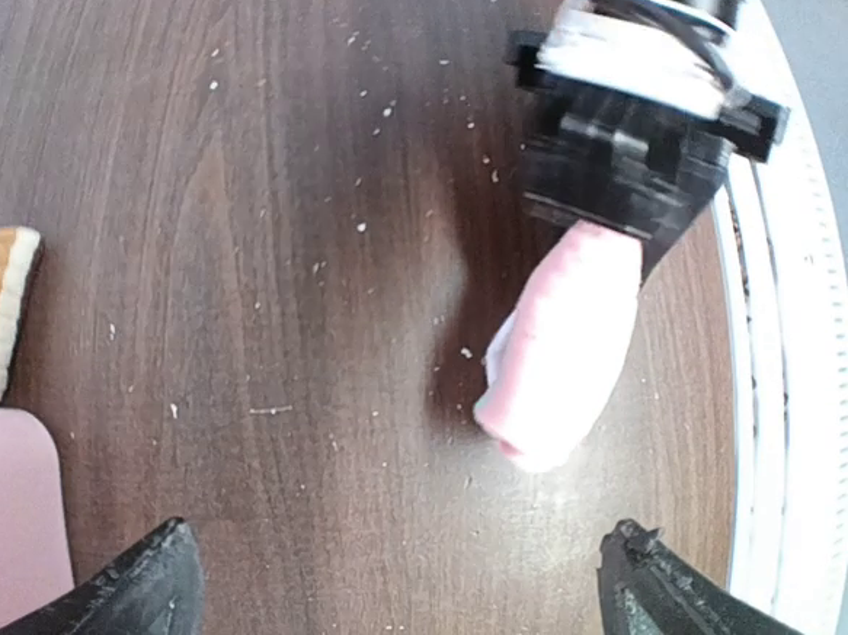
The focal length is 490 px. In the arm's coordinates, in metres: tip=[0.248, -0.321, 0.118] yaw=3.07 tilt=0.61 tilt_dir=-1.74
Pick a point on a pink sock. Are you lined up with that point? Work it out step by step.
Pink sock: at (554, 358)
Where the gripper would land, going straight down: (383, 469)
Gap right in the picture ~ 0.055 m
Gap up in the picture ~ 0.045 m
Picture right, in the arm's axes = (cos(yaw), sin(yaw)) = (cos(3.07), sin(3.07)) = (-0.997, 0.072)
Picture up, in the arm's axes = (-sin(yaw), cos(yaw)) = (-0.072, -0.997)
Move = gap right * picture right + gap up * picture up = 0.055 * (-0.997, 0.072) + 0.045 * (-0.072, -0.997) = (-0.058, -0.041) m
New position = tip + move = (0.248, -0.321) + (-0.058, -0.041) = (0.190, -0.362) m
Length of the move = sqrt((-0.058)**2 + (-0.041)**2) = 0.071 m
Lined up (within 0.02 m)? 0.071 >= 0.02, so no
